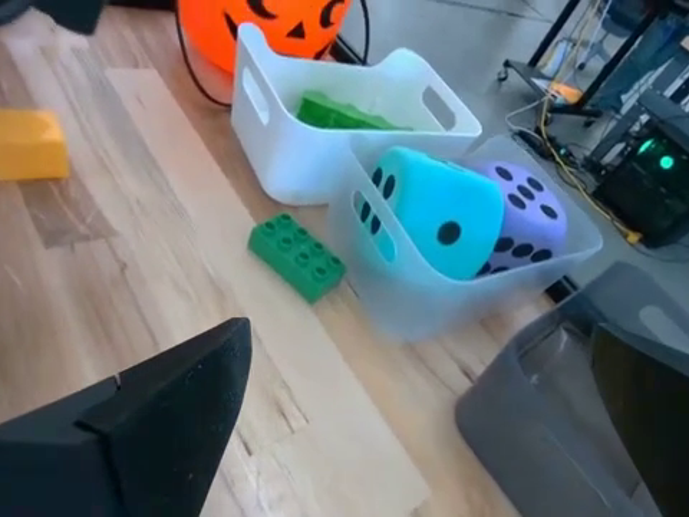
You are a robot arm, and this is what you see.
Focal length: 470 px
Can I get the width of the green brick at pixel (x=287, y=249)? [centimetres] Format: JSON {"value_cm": 3.4}
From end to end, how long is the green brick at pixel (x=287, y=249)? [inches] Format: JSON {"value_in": 2.6}
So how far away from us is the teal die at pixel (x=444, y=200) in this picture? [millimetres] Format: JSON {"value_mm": 299}
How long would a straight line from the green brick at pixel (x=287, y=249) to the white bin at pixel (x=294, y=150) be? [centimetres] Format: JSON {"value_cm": 7.2}
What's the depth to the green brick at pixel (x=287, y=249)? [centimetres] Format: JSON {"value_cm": 31.8}
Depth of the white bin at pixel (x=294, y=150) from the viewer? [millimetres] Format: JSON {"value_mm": 331}
